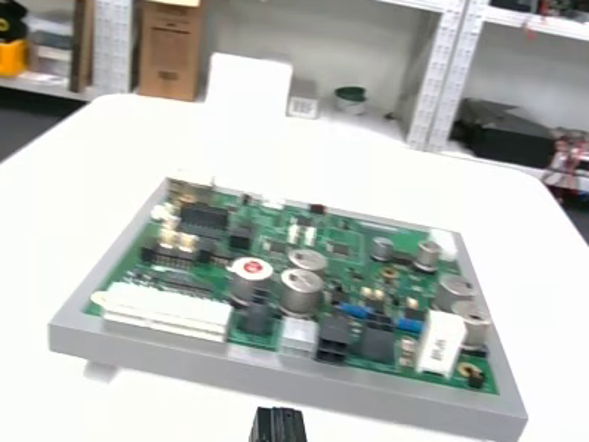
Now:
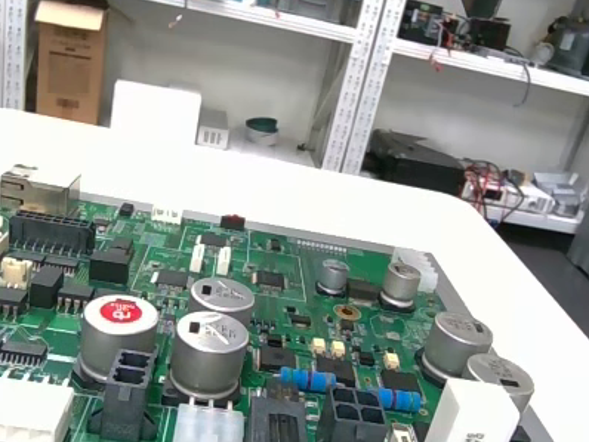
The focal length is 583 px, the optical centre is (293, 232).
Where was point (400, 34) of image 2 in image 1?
[492, 2]
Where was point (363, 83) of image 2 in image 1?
[452, 53]
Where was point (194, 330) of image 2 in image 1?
[291, 278]
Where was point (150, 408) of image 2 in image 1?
[268, 319]
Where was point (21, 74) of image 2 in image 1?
[127, 49]
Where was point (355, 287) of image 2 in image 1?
[397, 256]
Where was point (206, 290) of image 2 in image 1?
[298, 256]
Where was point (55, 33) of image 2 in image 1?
[157, 10]
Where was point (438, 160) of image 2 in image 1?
[528, 130]
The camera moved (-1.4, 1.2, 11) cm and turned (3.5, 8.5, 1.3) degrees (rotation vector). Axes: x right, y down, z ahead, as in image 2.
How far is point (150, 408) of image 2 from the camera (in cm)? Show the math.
In image 1: (268, 319)
Lens distortion: small
Corrected for the turn = (268, 319) rotated by (-3.5, -8.5, -1.3) degrees = (182, 359)
Disparity in y = 359 − 408 = -49 px
Pixels from centre = 359 − 232 = 127 px
Depth = (focal length × move down − pixels from centre × move ahead) ÷ disparity = (583 × 1.2 − 127 × 11) ÷ (-49) = (699.6 − 1397) ÷ (-49) = -697.4 ÷ (-49) = 14.2 cm
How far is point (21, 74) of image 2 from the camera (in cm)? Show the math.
In image 1: (127, 49)
Lens distortion: small
Corrected for the turn = (127, 49) rotated by (-3.5, -8.5, -1.3) degrees = (29, 83)
Disparity in y = 83 − 74 = 9 px, too small to triangulate
Depth by eye ≈ 225.0 cm
